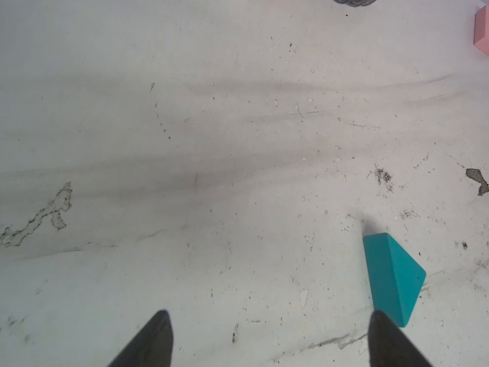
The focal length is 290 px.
Given the teal triangle at <395, 273> and the pink block at <487, 18>, the farther one from the lens is the pink block.
The picture puts the small dark scrap at <473, 172> at a depth of 12 inches.
